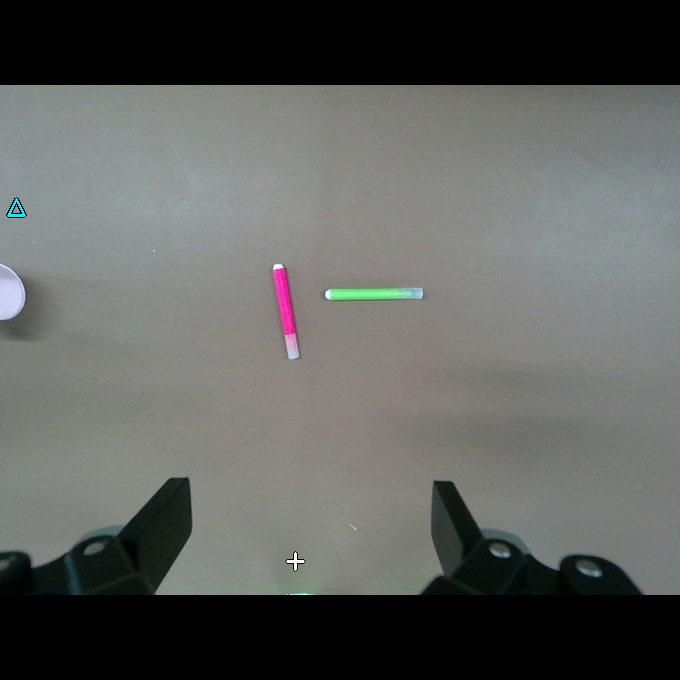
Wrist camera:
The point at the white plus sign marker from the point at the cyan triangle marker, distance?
662 millimeters.
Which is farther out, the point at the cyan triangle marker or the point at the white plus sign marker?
The point at the white plus sign marker.
